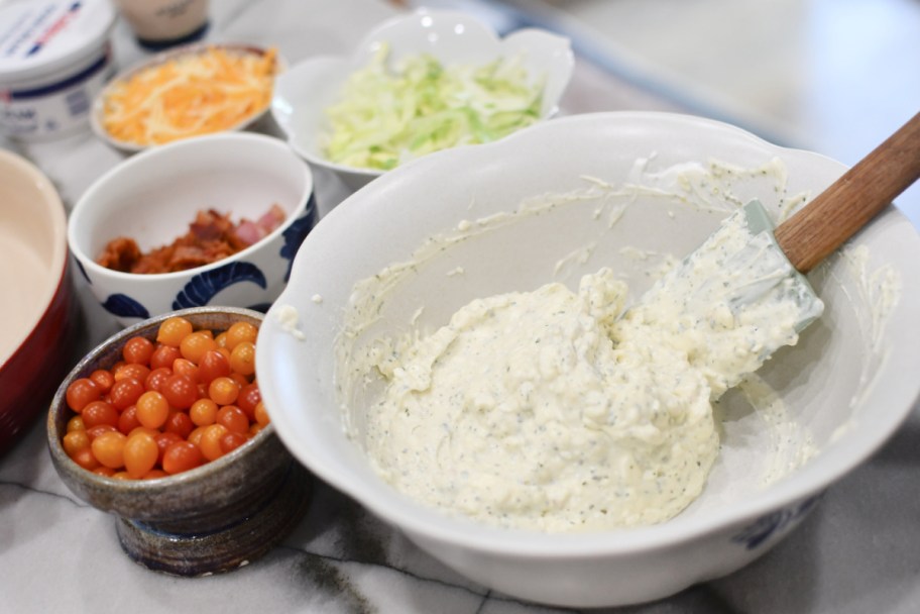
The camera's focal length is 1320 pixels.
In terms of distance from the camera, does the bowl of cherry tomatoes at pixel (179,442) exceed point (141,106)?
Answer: No
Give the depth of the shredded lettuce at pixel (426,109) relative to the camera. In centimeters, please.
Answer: The camera is 81.3cm from the shredded lettuce at pixel (426,109).
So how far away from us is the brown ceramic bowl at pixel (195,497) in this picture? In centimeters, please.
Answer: Approximately 59.3cm.
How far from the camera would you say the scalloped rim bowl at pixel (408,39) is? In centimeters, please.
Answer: Depth: 86.4cm.
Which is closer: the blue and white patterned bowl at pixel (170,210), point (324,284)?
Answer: Point (324,284).
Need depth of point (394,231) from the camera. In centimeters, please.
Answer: I'd estimate 64.4cm.
